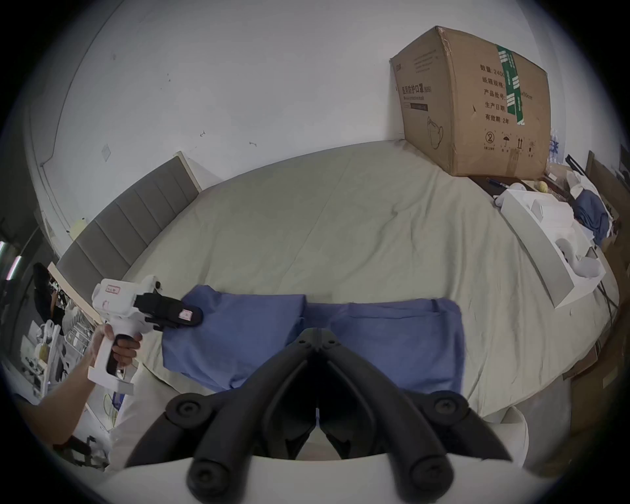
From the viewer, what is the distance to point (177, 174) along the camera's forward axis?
103.7cm

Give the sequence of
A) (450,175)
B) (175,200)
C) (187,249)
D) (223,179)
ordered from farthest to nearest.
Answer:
(223,179) → (175,200) → (187,249) → (450,175)

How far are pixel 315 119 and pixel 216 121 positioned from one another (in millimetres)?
662

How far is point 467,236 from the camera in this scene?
0.941 feet

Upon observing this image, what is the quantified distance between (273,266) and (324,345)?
0.30 m

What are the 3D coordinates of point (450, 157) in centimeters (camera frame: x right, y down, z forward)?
(43.9, -30.7, 44.8)

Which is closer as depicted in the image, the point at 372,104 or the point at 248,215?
the point at 248,215

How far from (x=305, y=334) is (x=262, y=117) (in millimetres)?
1226

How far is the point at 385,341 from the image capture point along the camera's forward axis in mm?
197

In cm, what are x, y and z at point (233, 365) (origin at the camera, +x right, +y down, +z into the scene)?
(-11.0, 15.4, 21.0)

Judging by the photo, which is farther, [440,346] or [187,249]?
[187,249]

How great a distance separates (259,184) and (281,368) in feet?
2.85

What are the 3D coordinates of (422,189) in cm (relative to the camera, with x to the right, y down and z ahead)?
(29.3, -16.9, 43.6)

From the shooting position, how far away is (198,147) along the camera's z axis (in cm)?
104.9

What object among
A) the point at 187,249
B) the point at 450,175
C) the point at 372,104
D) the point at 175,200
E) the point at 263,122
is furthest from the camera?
the point at 175,200

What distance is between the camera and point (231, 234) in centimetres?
52.5

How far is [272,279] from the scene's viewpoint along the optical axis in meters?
0.35

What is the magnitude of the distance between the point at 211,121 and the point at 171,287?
44.39 inches

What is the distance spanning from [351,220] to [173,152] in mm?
1543

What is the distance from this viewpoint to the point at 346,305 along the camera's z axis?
0.26 metres

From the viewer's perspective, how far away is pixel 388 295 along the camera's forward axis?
25.9 centimetres

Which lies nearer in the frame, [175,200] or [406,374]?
[406,374]

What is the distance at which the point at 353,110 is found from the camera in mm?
842
